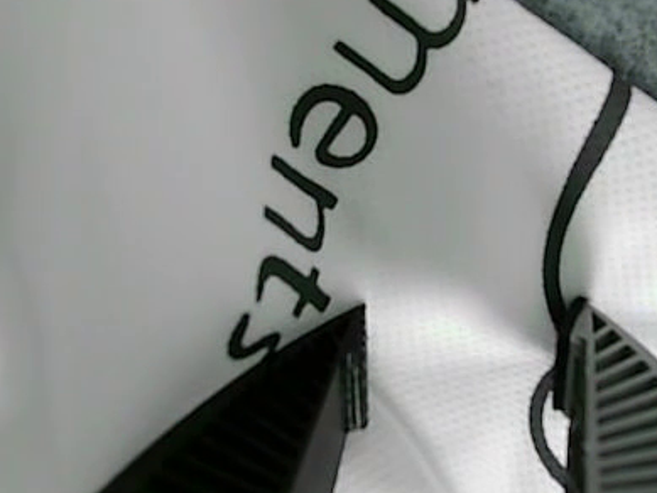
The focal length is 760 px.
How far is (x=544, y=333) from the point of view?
0.462 ft

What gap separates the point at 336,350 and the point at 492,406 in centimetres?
3.4

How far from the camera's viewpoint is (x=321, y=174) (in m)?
0.13

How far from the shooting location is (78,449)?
0.473 feet

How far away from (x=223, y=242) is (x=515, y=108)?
0.06 meters

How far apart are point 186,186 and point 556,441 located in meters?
0.08

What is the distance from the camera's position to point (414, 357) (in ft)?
0.47

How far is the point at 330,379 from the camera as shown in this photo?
128mm

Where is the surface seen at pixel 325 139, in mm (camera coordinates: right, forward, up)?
(-1, 131, 18)

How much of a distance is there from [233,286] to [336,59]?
44 mm

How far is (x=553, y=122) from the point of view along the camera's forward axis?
0.423ft

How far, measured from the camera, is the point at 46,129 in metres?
0.13

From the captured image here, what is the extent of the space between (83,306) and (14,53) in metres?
0.04

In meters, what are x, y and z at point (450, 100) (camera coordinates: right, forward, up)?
(0.021, 0.130, 0.025)

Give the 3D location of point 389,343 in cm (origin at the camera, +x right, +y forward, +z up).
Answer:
(1.1, 14.2, -1.8)

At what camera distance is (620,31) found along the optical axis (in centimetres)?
11.2

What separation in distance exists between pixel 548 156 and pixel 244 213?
0.179ft

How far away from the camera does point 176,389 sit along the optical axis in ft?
0.47
